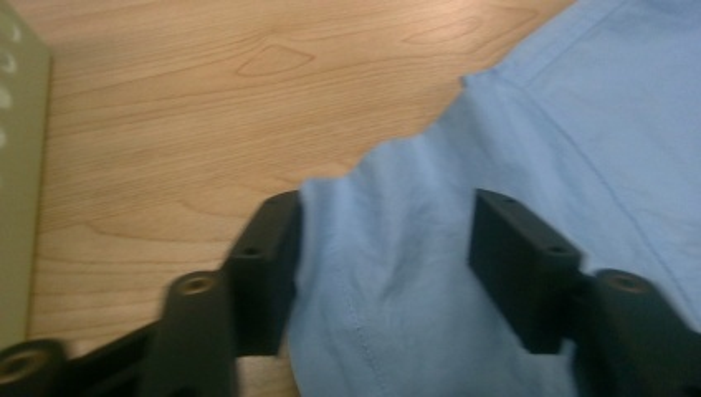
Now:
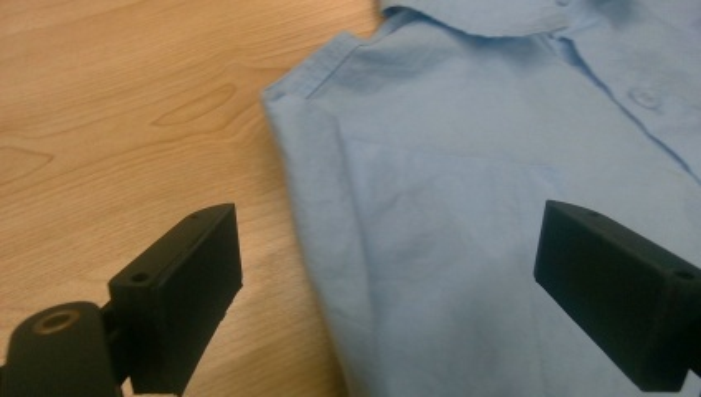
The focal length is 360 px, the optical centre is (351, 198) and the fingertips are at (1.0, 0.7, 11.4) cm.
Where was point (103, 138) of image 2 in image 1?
[358, 47]
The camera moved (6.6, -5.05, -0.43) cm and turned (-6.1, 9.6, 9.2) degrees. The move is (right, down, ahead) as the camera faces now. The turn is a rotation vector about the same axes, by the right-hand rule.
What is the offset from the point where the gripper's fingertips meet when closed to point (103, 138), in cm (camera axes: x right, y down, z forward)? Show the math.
Same point in image 1: (358, 47)
Lens distortion: small
Without the rotation = (358, 47) rotated by (6.1, -9.6, -9.2) degrees = (267, 3)
Parallax in x = 267 − 103 = 164 px
Pixels from centre = 267 − 351 = -84 px
Depth = (focal length × move right − pixels from centre × move ahead) ÷ parallax = (360 × 6.6 − (-84) × (-0.43)) ÷ 164 = (2376 − 36.12) ÷ 164 = 2339.88 ÷ 164 = 14.3 cm
Right of the camera = (x − centre x) × depth ÷ focal length = (103 − 351) × 14.3 ÷ 360 = -9.9 cm
Down from the camera = (y − centre y) × depth ÷ focal length = (138 − 198) × 14.3 ÷ 360 = -2.4 cm
Offset = (right, down, depth) − fingertips = (-9.9, -2.4, 14.3) − (1.0, 0.7, 11.4) = (-10.9, -3.1, 2.9) cm
Between the fingers? no
